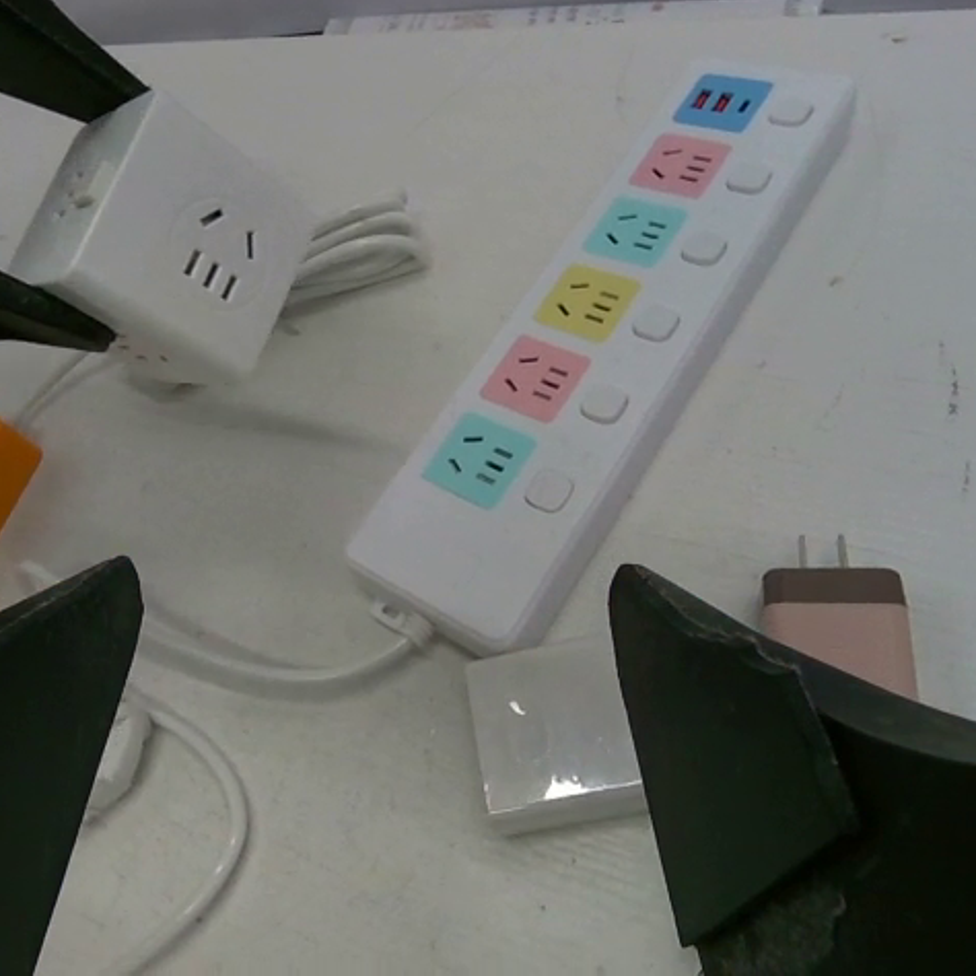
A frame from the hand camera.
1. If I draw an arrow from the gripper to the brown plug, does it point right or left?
right
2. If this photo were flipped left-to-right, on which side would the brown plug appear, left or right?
left
